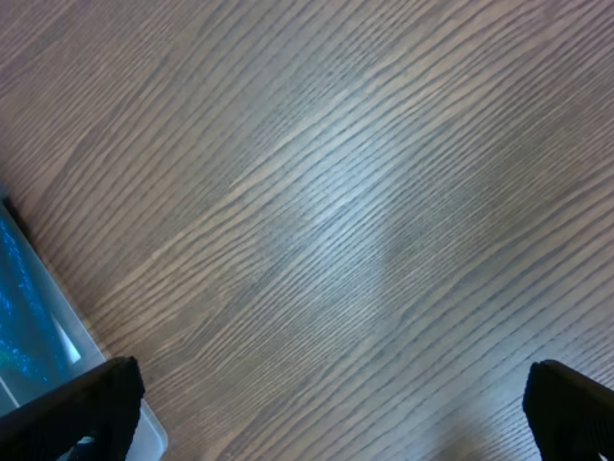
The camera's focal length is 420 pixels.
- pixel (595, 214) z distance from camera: 29 centimeters
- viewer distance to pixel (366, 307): 33 centimeters
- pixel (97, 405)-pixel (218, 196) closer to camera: Pixel (97, 405)
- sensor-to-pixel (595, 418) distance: 7 centimeters
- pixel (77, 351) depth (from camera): 36 centimeters
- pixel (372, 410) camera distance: 34 centimeters
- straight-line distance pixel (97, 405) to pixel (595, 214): 33 centimeters
